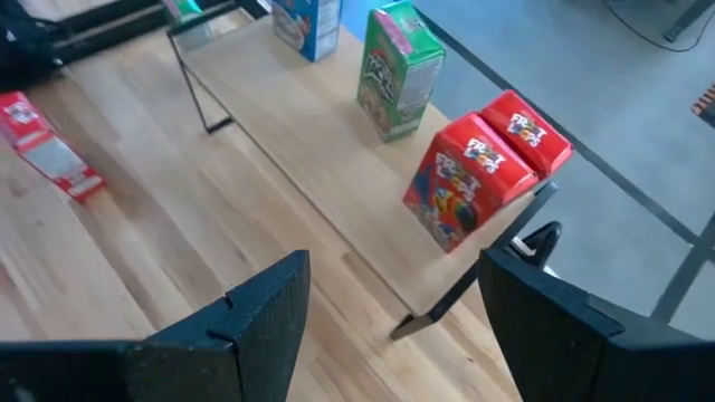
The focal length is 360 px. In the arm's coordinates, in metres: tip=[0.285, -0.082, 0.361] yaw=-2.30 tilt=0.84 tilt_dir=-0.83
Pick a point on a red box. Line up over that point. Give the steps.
Red box: pixel (473, 176)
Spot straight below the gripper: (340, 357)
Offset right in the picture ≈ 0.083 m
Offset up in the picture ≈ 0.108 m
Picture right, in the arm's axes = (cos(yaw), sin(yaw)) = (cos(-2.30), sin(-2.30)) = (-0.666, -0.746)
Picture up, in the arm's axes = (-sin(yaw), cos(yaw)) = (0.746, -0.666)
Move = offset right × picture right + offset up × picture up = 0.083 × (-0.666, -0.746) + 0.108 × (0.746, -0.666) = (0.025, -0.134) m
Target = tip + move = (0.285, -0.082) + (0.025, -0.134) = (0.310, -0.216) m
Distance to move = √(0.025² + (-0.134)²) = 0.136 m
Already lined up (within 0.02 m)? 0.136 ≥ 0.02, so no
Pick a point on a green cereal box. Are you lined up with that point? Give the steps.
Green cereal box: pixel (403, 56)
Spot straight below the gripper: (340, 357)
Offset right in the picture ≈ 0.034 m
Offset up in the picture ≈ 0.218 m
Picture right, in the arm's axes = (cos(yaw), sin(yaw)) = (cos(-2.30), sin(-2.30)) = (-0.666, -0.746)
Picture up, in the arm's axes = (-sin(yaw), cos(yaw)) = (0.746, -0.666)
Move = offset right × picture right + offset up × picture up = 0.034 × (-0.666, -0.746) + 0.218 × (0.746, -0.666) = (0.140, -0.171) m
Target = tip + move = (0.285, -0.082) + (0.140, -0.171) = (0.425, -0.253) m
Distance to move = √(0.140² + (-0.171)²) = 0.221 m
Lined up (within 0.02 m)? 0.221 ≥ 0.02, so no
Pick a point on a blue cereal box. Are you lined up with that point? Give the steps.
Blue cereal box: pixel (306, 18)
Spot straight below the gripper: (340, 357)
Offset right in the picture ≈ -0.059 m
Offset up in the picture ≈ 0.331 m
Picture right, in the arm's axes = (cos(yaw), sin(yaw)) = (cos(-2.30), sin(-2.30)) = (-0.666, -0.746)
Picture up, in the arm's axes = (-sin(yaw), cos(yaw)) = (0.746, -0.666)
Move = offset right × picture right + offset up × picture up = -0.059 × (-0.666, -0.746) + 0.331 × (0.746, -0.666) = (0.286, -0.176) m
Target = tip + move = (0.285, -0.082) + (0.286, -0.176) = (0.571, -0.258) m
Distance to move = √(0.286² + (-0.176)²) = 0.336 m
Lined up (within 0.02 m)? 0.336 ≥ 0.02, so no
